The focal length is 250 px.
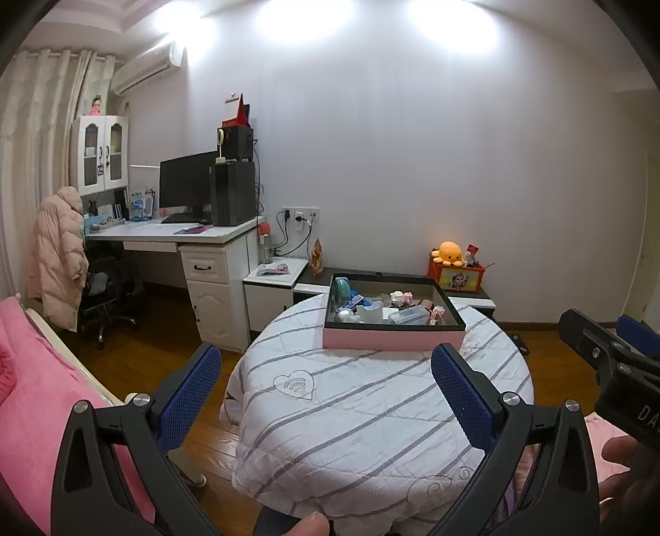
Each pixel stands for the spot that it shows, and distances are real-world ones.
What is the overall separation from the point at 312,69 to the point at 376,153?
70.3 cm

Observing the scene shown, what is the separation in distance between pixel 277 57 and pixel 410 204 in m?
1.327

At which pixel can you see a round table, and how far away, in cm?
(371, 412), 32.0 cm

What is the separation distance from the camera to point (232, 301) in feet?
4.221

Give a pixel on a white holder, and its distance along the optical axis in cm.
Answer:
(371, 314), 50.2 cm

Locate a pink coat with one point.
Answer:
[57, 256]

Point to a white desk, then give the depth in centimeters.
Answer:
[170,237], 119.7 centimeters

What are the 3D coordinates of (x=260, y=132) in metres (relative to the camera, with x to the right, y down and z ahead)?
(-0.411, -0.897, 1.430)

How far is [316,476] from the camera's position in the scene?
236 millimetres

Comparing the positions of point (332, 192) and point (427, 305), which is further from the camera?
point (332, 192)

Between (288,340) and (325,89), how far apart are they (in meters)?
1.482

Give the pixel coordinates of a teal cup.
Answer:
(342, 288)

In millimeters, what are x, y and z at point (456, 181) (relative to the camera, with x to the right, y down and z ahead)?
(816, -556, 1342)

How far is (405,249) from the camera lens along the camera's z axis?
5.103 feet

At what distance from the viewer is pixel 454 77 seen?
108.6 centimetres

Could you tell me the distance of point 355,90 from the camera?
124.4 centimetres

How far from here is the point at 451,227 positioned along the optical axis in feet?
4.770

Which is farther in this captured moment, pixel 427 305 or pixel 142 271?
pixel 142 271

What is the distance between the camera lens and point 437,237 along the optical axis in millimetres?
1493

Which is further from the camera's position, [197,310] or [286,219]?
[286,219]

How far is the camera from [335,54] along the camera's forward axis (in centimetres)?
116.5

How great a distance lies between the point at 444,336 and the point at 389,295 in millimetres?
231

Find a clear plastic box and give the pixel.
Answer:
(408, 316)
